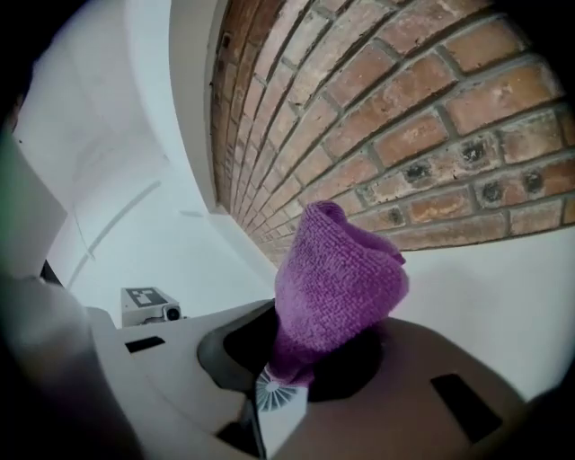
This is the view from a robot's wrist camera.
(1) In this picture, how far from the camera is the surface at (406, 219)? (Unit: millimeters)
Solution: 207 mm
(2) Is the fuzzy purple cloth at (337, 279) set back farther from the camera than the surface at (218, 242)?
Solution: no
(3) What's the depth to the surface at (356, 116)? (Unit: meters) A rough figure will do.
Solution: 0.16 m
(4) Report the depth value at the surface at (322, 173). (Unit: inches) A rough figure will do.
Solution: 11 in
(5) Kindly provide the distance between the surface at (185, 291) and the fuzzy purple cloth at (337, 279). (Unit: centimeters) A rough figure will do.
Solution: 143 cm
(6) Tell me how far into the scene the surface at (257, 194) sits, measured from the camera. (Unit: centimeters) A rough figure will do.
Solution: 56 cm
